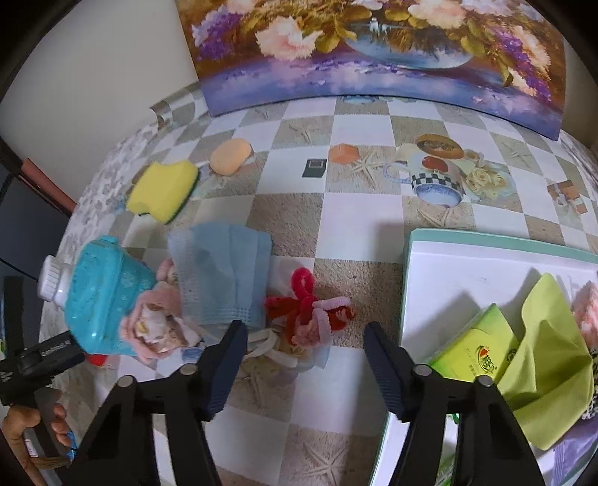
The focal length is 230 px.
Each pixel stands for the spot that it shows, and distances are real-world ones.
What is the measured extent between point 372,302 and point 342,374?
0.172 feet

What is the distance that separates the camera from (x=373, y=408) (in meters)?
0.12

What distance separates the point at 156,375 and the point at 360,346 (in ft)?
0.60

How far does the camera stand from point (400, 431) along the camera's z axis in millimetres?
109

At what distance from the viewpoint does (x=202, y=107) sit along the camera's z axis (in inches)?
12.70

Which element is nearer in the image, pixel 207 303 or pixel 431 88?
pixel 207 303

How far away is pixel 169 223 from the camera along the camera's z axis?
0.23 m

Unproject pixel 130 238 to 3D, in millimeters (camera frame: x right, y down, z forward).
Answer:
(-227, -33, 239)

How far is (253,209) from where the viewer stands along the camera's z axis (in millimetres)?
202

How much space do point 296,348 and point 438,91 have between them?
0.34 meters

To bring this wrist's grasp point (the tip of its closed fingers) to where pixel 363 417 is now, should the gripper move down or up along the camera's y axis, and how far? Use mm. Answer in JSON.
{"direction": "down", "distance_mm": 64}

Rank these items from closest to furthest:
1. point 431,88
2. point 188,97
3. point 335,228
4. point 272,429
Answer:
point 272,429
point 335,228
point 431,88
point 188,97

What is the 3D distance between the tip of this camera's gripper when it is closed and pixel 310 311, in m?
0.01

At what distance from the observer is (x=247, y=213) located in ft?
0.66

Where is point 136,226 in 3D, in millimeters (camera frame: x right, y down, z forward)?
(-223, -49, 245)

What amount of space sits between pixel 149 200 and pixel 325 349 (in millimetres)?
236

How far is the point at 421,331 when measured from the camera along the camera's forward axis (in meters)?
0.13

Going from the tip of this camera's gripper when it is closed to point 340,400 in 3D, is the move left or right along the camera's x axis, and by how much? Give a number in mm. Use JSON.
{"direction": "right", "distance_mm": 23}

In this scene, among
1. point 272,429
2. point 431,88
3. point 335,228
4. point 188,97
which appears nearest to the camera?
point 272,429

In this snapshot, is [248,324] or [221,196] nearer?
[248,324]

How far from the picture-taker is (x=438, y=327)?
0.422 ft

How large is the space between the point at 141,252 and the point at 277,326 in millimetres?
197

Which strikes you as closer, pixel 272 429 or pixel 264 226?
pixel 272 429

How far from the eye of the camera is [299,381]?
0.14 m

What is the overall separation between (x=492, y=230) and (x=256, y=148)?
253 mm

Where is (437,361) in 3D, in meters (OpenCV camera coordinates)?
(0.074, 0.054, 0.103)

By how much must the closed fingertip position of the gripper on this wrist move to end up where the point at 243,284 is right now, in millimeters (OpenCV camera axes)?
(-40, -22, 20)
